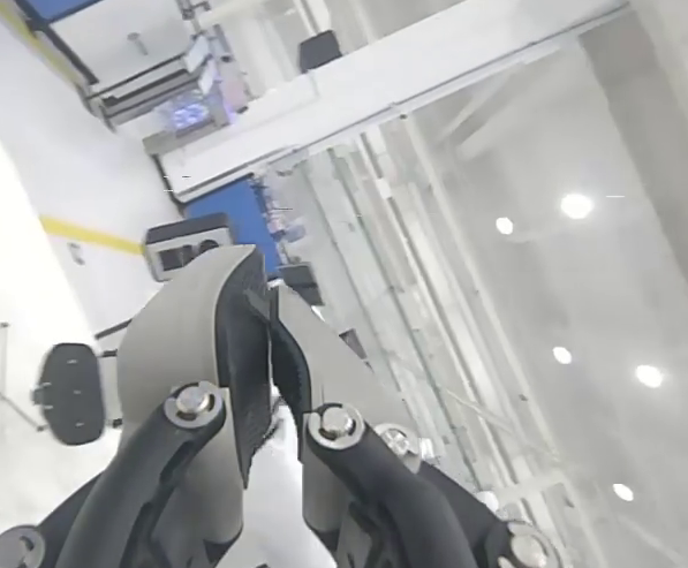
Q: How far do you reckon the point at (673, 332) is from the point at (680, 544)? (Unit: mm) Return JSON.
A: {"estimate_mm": 1692}
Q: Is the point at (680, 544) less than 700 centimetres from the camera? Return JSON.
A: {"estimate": true}
